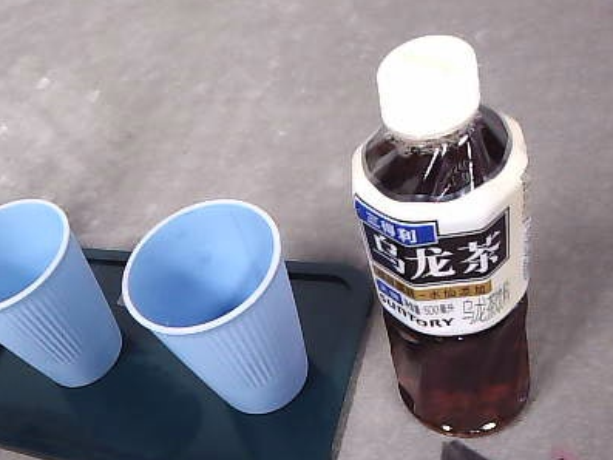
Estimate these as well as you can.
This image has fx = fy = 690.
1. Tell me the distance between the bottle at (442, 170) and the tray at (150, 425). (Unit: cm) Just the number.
25.4
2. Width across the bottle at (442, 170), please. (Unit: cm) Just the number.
5.9
